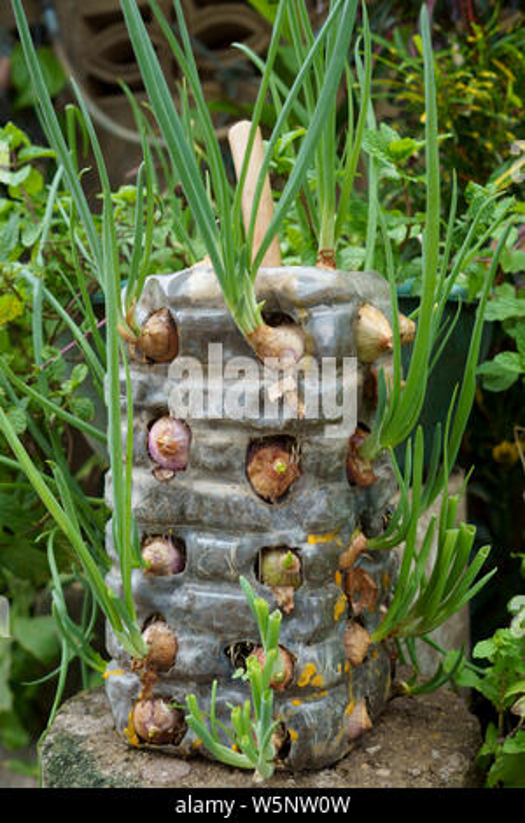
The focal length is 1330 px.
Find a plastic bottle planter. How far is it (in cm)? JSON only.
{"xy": [258, 529], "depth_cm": 73.6}
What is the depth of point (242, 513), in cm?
73.6
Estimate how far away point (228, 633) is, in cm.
74.4
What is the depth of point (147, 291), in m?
0.75
